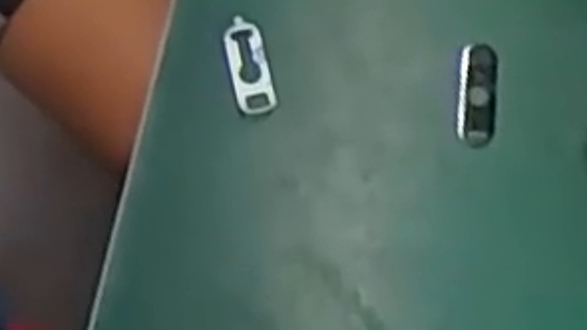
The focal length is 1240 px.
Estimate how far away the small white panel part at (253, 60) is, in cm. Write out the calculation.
Endpoints: (236, 17), (260, 115)
True size ≈ 4.1 cm
Size in the image = sqrt((260 - 236)^2 + (115 - 17)^2) = 101 px
Distance = focal length * true size / size in the image = 1240 * 4.1 / 101 = 50.3 cm
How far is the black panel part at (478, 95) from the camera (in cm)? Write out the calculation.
Endpoints: (479, 43), (475, 147)
True size ≈ 4.2 cm
Size in the image = sqrt((479 - 475)^2 + (147 - 43)^2) = 104 px
Distance = focal length * true size / size in the image = 1240 * 4.2 / 104 = 50.1 cm
